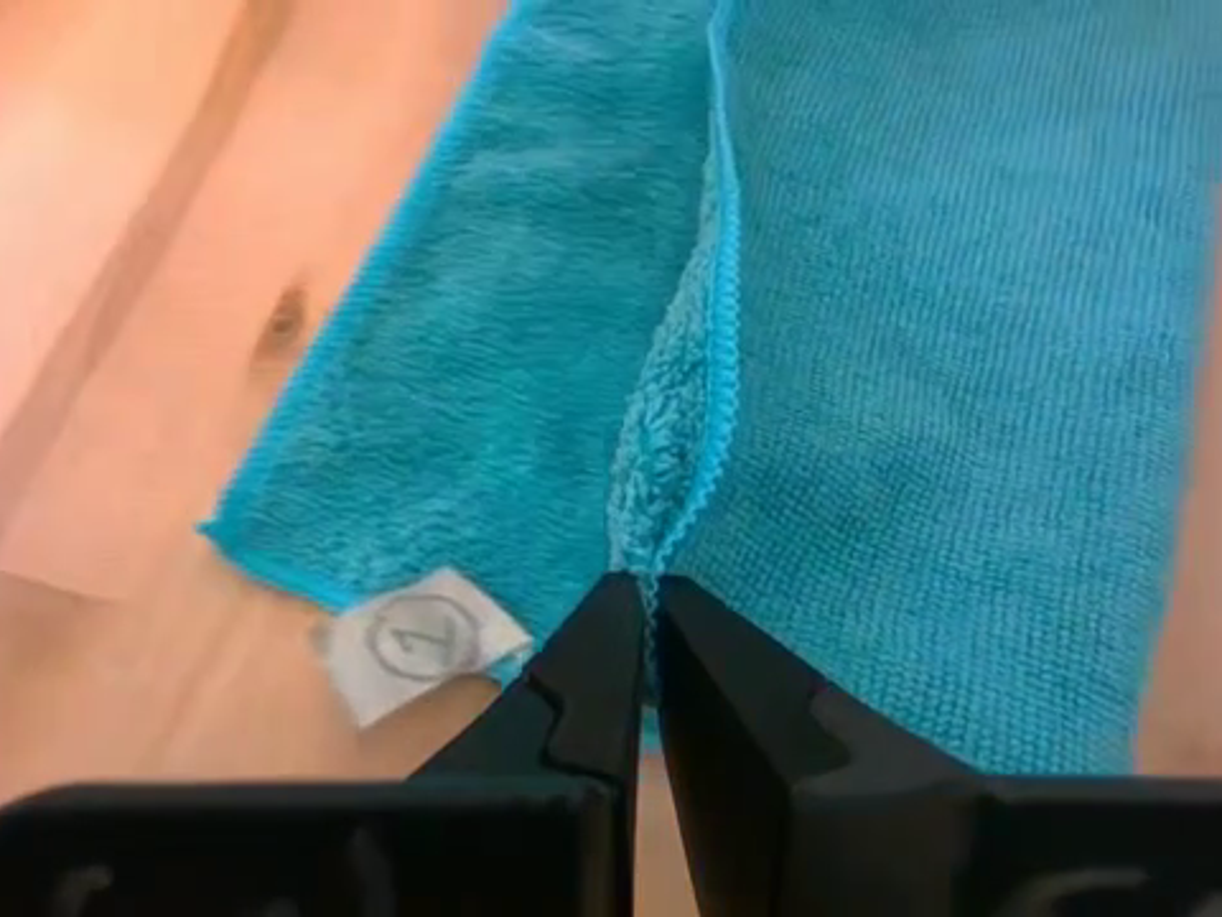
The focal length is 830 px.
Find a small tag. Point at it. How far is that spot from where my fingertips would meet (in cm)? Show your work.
Where the fingertips would meet: pixel (646, 611), depth ≈ 11.0 cm
Small tag: pixel (428, 632), depth ≈ 15.4 cm
Forward = object depth − fingertip depth = 15.4 − 11.0 = 4.4 cm
Right of the fingertips ≈ -3.6 cm
Down from the fingertips ≈ 1.2 cm
Total distance = √(forward² + right² + down²) = √(4.4² + (-3.6)² + 1.2²) = 5.8 cm
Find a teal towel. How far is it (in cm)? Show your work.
Pixel: (762, 334)
Opposite edges: (369, 261), (1191, 397)
Apparent size = √((1191 − 369)² + (397 − 261)²) = 833 px
Physical size ≈ 17.8 cm
Depth = focal length × physical size / apparent size = 830 × 17.8 / 833 = 17.7 cm
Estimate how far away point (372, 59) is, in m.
0.210
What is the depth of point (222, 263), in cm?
18.7
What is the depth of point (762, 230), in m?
0.185
